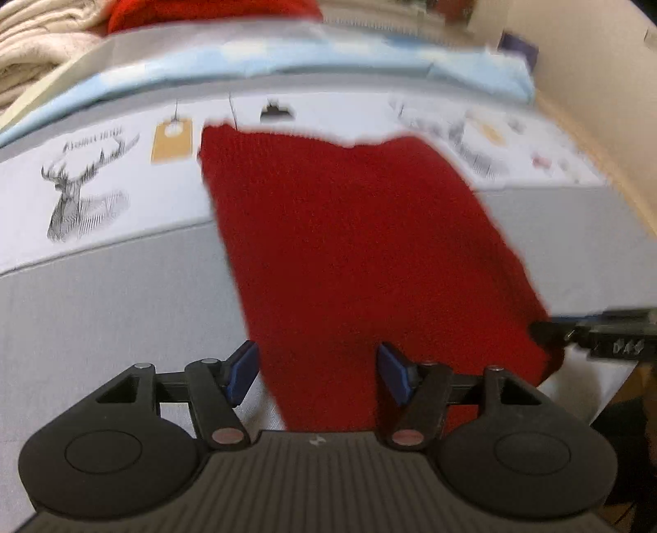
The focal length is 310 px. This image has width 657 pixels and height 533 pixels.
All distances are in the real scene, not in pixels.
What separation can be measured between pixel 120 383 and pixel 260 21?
2.789 ft

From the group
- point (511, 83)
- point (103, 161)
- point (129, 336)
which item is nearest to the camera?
point (129, 336)

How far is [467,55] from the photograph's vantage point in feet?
2.466

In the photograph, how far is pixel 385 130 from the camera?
1.492 feet

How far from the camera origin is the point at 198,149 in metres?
0.373

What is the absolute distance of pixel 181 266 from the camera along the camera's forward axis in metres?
0.270

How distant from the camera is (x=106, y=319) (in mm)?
229

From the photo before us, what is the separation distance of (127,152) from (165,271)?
24.1 cm

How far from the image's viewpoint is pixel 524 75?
0.748 meters

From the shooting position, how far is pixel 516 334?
0.187 m

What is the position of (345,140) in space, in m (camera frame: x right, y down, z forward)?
(0.037, -0.198, 0.422)

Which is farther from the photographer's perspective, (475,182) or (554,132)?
(554,132)

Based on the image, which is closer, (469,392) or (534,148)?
(469,392)

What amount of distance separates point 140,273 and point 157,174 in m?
0.153

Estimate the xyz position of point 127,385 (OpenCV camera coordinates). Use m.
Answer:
(-0.062, 0.036, 0.079)

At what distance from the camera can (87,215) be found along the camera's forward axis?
29.0 cm

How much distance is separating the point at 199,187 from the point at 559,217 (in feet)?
1.866

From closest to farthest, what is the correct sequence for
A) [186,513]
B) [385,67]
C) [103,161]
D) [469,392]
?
[186,513] < [469,392] < [103,161] < [385,67]

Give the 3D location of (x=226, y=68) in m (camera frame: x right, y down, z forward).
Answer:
(-0.206, -0.446, 0.533)

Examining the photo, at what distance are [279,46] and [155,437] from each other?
0.829m

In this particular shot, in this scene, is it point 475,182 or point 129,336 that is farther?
point 475,182

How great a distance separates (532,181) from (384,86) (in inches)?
14.54

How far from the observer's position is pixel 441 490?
43 mm
